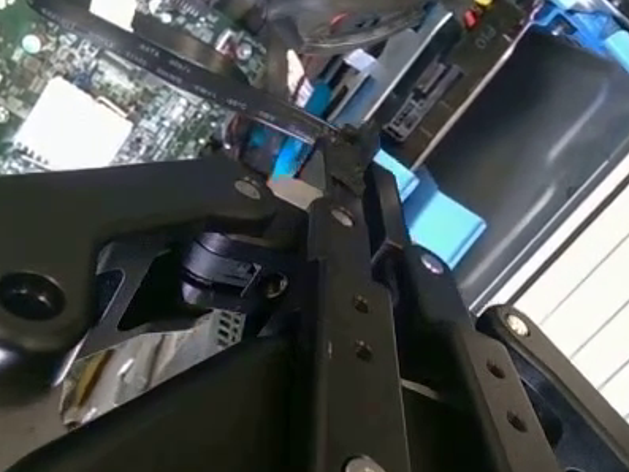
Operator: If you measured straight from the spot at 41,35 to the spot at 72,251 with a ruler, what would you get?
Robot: The distance is about 26.4 cm.
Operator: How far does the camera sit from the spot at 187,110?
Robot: It's roughly 32.1 cm from the lens.
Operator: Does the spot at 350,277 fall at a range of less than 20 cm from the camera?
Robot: yes
